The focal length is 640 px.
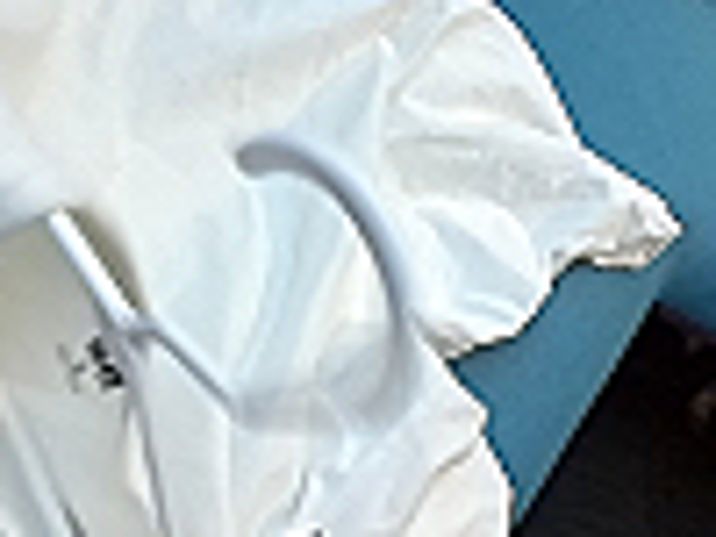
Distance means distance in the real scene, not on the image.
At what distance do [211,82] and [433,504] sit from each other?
0.997 ft

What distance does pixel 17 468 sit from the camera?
11.89 inches

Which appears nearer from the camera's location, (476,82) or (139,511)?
(139,511)

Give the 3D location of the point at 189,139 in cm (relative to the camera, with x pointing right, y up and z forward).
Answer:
(-10.6, 8.2, 42.3)

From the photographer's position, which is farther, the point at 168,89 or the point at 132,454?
the point at 168,89

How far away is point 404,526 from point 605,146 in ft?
1.451

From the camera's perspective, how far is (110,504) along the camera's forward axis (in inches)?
11.73

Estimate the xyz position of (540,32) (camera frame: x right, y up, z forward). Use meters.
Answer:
(0.188, 0.242, 0.654)

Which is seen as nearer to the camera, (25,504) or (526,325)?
(25,504)

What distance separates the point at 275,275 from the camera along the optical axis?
398 millimetres

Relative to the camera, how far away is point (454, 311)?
423mm

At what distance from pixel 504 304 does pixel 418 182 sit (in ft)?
0.359

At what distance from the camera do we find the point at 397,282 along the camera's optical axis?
0.417m

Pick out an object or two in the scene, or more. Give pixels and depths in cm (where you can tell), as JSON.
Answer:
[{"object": "blue cushion", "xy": [676, 96], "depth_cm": 71.6}, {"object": "thin white hanger", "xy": [368, 225]}, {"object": "garment", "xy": [32, 297]}]

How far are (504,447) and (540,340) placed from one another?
0.293 ft

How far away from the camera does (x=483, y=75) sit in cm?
50.9

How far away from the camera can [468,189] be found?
48.2cm

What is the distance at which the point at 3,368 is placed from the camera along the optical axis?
315 mm
